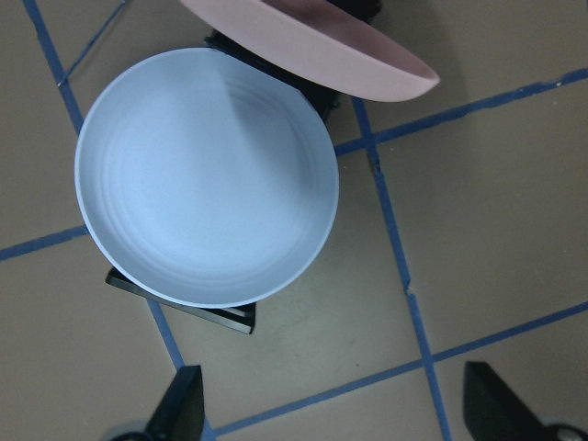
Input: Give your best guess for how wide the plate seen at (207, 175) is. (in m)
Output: 0.202 meters
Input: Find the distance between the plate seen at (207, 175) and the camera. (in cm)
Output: 34.6 centimeters
